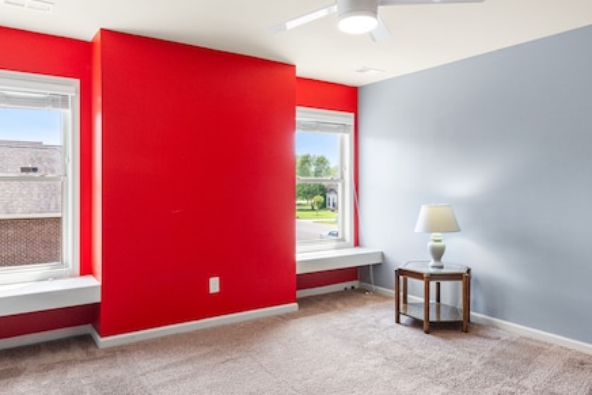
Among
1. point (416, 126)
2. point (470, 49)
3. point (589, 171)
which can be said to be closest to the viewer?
point (589, 171)

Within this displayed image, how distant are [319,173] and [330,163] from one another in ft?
0.66

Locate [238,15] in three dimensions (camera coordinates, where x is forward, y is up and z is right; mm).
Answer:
(3138, 1242, -396)

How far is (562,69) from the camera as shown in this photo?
341 centimetres

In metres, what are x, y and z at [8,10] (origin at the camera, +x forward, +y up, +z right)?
(3.05, 1.24, -1.91)

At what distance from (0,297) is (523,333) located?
3.98 meters

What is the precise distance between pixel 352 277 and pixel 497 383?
268 cm

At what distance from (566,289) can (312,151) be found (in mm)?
2933

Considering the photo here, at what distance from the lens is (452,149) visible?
4.28 metres

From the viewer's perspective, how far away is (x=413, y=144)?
184 inches

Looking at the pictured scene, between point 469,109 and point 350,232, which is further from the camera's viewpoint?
point 350,232

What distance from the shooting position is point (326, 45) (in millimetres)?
3815

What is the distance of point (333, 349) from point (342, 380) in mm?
547

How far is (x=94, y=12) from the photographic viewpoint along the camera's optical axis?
3091 millimetres

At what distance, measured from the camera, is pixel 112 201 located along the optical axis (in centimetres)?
340

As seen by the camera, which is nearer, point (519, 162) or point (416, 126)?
point (519, 162)

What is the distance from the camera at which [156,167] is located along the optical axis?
360cm

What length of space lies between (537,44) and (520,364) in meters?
2.47

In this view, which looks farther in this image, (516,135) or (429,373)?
(516,135)

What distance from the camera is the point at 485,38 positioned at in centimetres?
357

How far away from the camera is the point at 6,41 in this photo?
11.1 feet

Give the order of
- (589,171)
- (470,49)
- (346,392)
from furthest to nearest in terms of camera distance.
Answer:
(470,49) > (589,171) > (346,392)

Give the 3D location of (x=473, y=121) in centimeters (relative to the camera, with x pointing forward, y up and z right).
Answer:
(408, 69, 162)
